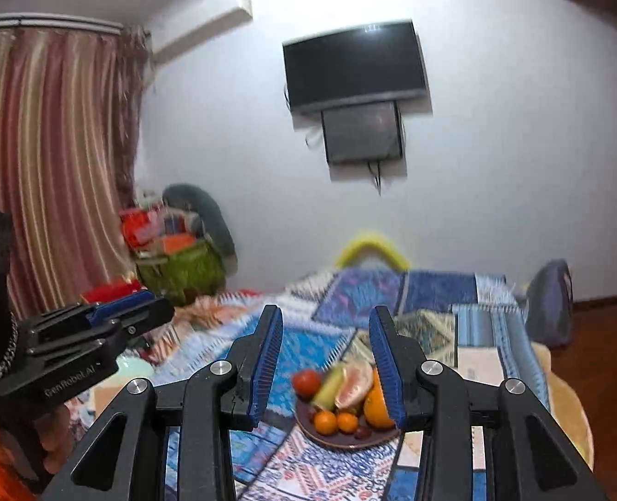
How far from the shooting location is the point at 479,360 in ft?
1.482

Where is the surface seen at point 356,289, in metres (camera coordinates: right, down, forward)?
(0.136, 0.111, 0.790)

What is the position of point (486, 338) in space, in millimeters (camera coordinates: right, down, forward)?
(383, 193, 508)

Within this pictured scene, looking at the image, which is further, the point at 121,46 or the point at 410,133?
the point at 121,46

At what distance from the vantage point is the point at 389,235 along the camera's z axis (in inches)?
59.04

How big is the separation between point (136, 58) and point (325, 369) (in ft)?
8.289

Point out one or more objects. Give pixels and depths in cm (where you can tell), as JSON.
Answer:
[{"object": "plate", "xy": [327, 440], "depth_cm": 34.6}, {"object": "striped curtain", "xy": [42, 162]}]

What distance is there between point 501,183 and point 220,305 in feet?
4.839

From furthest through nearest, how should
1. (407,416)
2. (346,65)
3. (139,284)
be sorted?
(346,65) > (139,284) > (407,416)

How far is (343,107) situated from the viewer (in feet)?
4.276

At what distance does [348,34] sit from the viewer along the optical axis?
3.809 ft

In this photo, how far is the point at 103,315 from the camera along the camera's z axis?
16.4 cm

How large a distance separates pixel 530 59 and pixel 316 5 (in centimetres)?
124.9

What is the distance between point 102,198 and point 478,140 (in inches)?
88.65

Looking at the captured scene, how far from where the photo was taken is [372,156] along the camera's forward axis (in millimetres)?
1331

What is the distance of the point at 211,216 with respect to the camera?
1.712m

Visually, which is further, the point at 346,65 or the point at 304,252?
the point at 304,252

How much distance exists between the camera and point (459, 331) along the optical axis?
551mm
